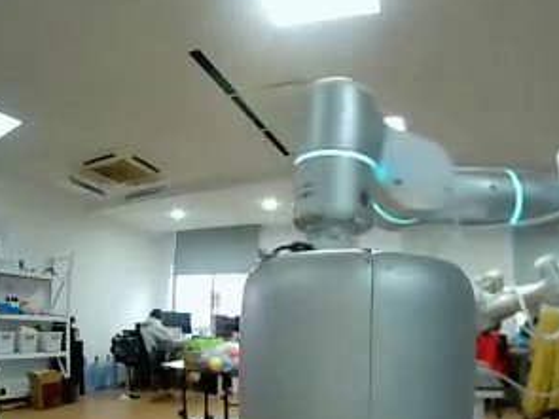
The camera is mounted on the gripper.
Input: How far apart are point (69, 342) and point (112, 95) in real space, point to point, in cm? Roughly is fine.
Output: 302
Input: What is the depth value of point (260, 95), in cm? Roughly is fine.
Output: 295
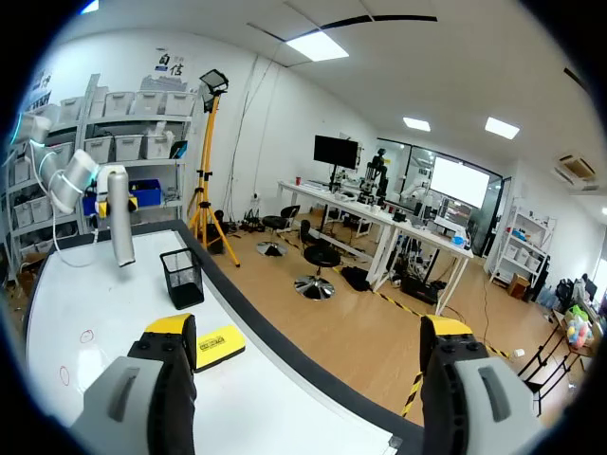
Input: How far apart are point (196, 133) and point (303, 263) in real space, point to point, in cm? Roughly is fine.
Output: 203
Input: What is the depth value of point (329, 241), in cm? Roughly is fine.
Output: 276
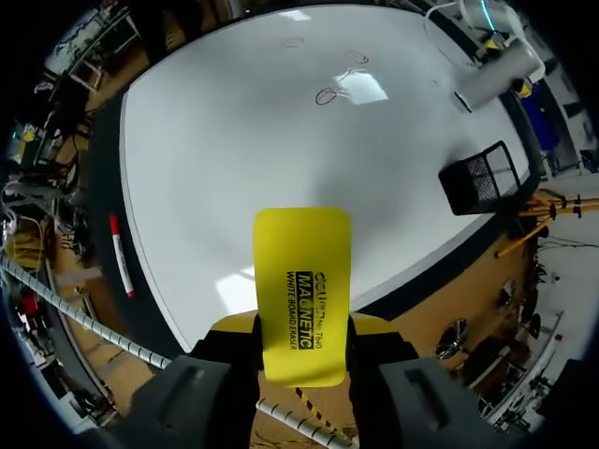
Input: How far apart are point (432, 326) and point (376, 257) in real space, point to point, in cm? Roughly is fine.
Output: 130
Input: What is the depth value of point (432, 326), in cm? Roughly is fine.
Output: 103
